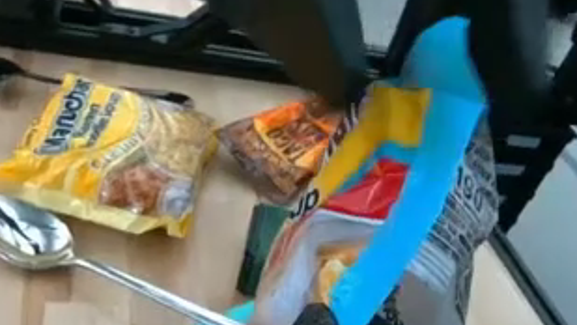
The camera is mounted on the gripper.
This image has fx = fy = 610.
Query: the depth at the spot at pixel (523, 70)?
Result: 12.3 cm.
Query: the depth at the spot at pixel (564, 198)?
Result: 224.4 cm.
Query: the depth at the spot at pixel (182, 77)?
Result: 55.1 cm.
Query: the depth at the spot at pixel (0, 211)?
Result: 33.2 cm.
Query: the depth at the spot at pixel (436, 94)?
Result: 11.8 cm.
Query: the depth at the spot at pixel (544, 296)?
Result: 42.9 cm.
